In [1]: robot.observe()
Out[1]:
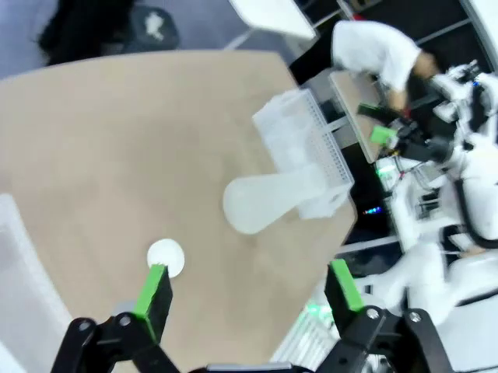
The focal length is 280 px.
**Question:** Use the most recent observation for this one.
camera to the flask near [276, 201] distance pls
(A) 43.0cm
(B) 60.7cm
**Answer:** A

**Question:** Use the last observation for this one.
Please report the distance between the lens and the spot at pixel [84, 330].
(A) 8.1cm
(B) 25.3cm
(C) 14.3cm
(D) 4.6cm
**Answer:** A

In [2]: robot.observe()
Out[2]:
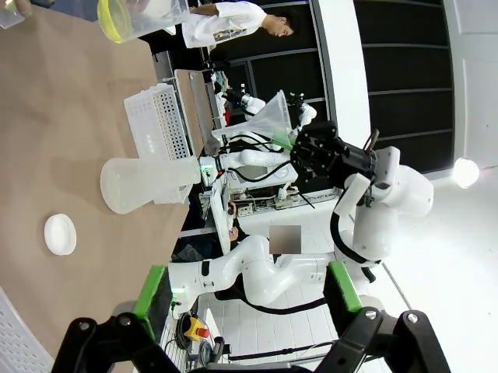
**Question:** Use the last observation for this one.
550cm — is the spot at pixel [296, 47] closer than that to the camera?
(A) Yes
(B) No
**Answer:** A

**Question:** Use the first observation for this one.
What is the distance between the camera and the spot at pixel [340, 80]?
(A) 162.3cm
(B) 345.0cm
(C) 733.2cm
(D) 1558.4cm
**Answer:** A

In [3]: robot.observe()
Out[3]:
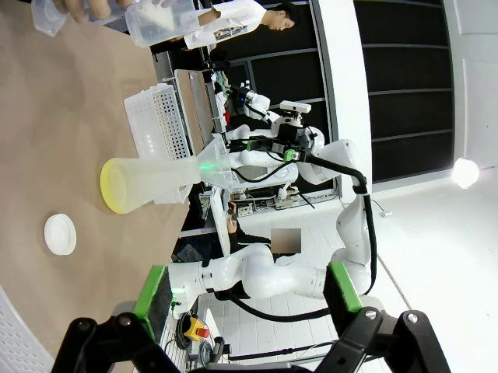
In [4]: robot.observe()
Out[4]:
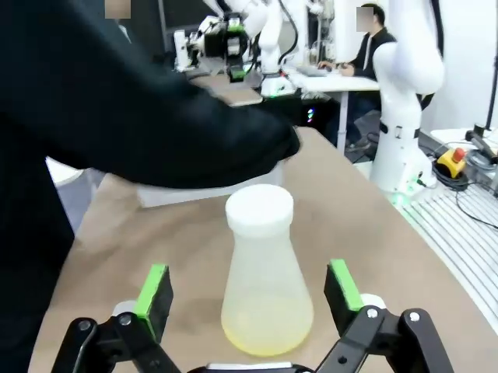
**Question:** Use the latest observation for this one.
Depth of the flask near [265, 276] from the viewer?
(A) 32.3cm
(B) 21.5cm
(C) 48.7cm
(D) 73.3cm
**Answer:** B

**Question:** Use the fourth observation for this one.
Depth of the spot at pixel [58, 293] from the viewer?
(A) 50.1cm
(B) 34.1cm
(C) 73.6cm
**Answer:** B

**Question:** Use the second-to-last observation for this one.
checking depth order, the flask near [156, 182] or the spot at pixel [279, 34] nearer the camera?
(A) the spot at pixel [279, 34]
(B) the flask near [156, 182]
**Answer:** B

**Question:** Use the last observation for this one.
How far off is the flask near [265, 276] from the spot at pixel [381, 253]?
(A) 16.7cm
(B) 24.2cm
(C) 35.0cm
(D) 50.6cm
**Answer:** B

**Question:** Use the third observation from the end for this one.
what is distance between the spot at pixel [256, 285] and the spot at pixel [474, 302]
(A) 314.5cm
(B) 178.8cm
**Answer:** A

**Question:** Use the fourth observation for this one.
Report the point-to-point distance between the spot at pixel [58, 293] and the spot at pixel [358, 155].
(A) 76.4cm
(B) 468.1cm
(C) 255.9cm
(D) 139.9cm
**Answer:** C

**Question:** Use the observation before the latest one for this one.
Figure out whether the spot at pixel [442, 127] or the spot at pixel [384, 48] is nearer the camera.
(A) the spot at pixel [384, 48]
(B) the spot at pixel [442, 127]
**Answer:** A

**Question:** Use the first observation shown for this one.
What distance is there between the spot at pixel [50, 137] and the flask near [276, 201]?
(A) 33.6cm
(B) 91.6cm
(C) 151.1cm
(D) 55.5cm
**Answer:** A

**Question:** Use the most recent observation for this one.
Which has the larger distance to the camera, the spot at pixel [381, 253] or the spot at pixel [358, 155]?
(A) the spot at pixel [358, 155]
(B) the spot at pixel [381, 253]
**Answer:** A

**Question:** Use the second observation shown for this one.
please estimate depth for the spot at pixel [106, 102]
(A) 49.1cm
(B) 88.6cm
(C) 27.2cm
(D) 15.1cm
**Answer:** A

